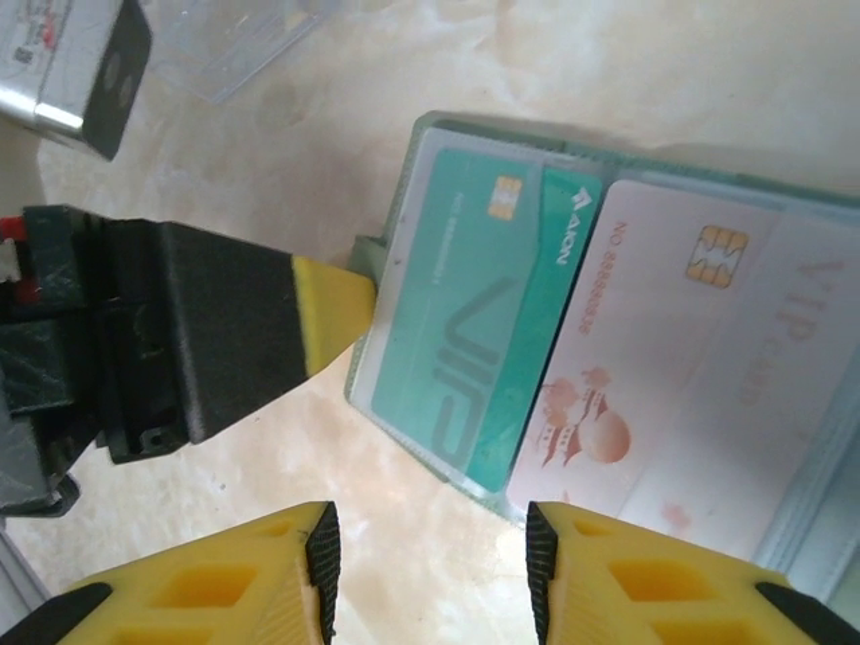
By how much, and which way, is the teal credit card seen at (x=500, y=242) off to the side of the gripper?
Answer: right: 1.9 centimetres
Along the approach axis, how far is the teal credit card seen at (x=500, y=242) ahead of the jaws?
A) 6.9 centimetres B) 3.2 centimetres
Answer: A) 6.9 centimetres
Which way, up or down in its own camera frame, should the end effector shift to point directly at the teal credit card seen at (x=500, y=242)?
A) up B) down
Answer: A) up
